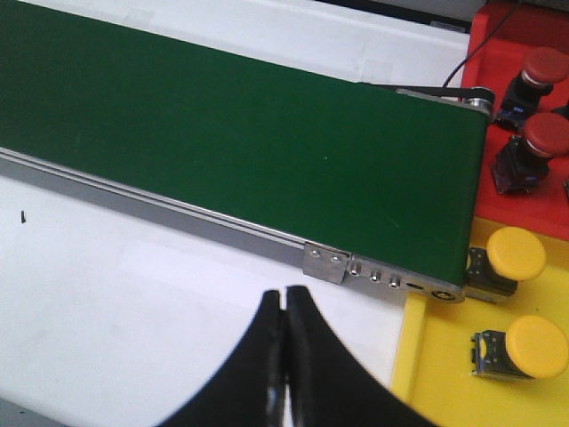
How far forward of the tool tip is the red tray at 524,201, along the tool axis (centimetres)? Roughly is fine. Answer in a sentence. The forward distance from the fingertips along the tool axis to the red tray at 524,201 is 27 centimetres.
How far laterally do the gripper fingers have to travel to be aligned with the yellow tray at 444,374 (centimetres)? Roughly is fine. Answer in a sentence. Relative to the jaws, the side-to-side position of the yellow tray at 444,374 is 12 centimetres to the right.
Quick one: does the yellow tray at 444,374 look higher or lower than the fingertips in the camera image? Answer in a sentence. The yellow tray at 444,374 is lower in the camera image.
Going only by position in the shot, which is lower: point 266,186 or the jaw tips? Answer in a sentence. The jaw tips are lower in the shot.
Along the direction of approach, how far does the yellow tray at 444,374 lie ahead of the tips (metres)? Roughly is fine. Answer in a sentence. Moving straight along its axis, the tool tip reaches the level of the yellow tray at 444,374 after 0.17 metres.
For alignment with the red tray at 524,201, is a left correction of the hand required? nope
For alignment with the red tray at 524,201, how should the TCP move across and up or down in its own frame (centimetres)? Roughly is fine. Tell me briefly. Shift 21 centimetres to the right and 7 centimetres down.
